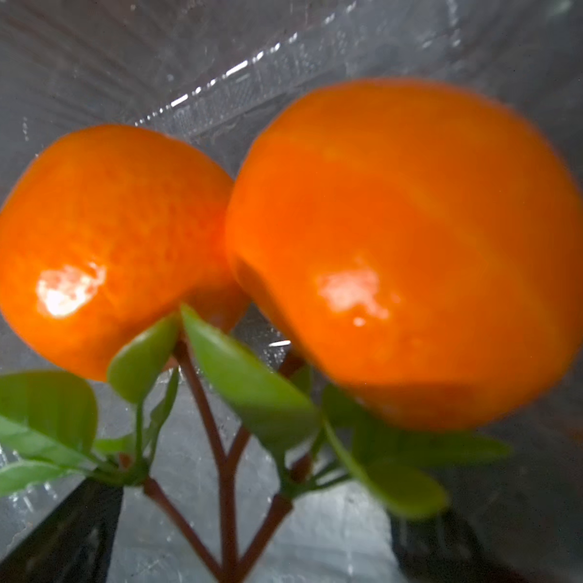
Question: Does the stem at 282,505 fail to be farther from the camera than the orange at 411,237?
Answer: No.

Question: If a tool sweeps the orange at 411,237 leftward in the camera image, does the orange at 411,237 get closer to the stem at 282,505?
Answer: Yes.

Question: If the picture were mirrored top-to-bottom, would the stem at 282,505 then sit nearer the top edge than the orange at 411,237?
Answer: Yes.

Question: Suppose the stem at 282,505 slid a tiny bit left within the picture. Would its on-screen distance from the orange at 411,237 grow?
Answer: Yes.

